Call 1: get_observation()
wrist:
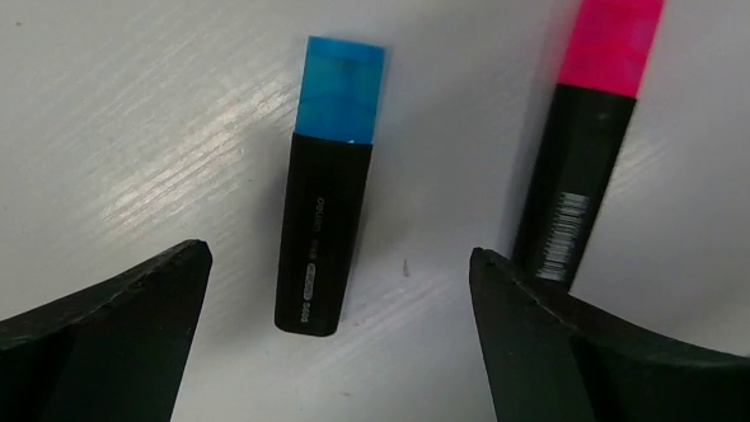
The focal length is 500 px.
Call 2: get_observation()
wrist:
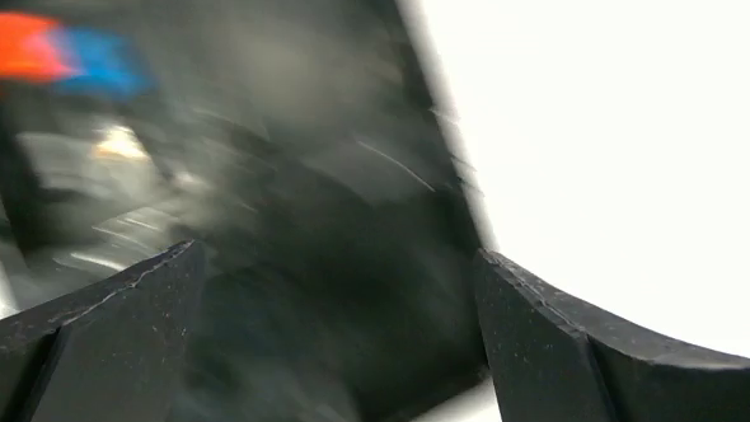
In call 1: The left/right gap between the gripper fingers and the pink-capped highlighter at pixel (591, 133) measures 8.4 cm right.
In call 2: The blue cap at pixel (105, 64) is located 21.9 cm from the end effector's fingertips.
